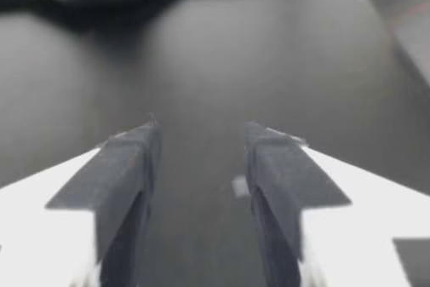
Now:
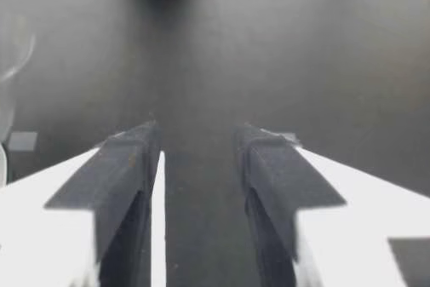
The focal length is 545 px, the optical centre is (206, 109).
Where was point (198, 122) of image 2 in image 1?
[160, 179]
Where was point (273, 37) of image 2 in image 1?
[225, 81]
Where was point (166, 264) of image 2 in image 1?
out of view
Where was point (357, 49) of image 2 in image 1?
[307, 81]
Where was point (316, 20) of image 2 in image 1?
[264, 57]
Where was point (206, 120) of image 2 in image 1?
[167, 176]
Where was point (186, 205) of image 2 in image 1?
[155, 267]
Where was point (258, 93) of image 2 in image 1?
[215, 140]
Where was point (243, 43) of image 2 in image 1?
[195, 91]
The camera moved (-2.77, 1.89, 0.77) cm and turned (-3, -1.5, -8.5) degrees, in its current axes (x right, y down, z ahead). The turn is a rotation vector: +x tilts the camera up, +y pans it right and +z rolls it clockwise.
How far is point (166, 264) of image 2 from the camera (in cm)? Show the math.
Match in image 1: out of view, so can't triangulate
Depth ≈ 37.0 cm
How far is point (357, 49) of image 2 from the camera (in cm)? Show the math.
Match in image 1: (307, 81)
Lens distortion: small
Corrected for the turn = (307, 81) rotated by (3, 1.5, 8.5) degrees = (327, 69)
Shift in x = 327 - 357 = -30 px
Pixels from centre = 327 - 206 = 121 px
Depth = (focal length · move right - pixels from centre · move ahead) / shift = (545 · (-2.77) - 121 · 0.77) / (-30) = (-1509.65 - 93.17) / (-30) = -1602.82 / (-30) = 53.4 cm
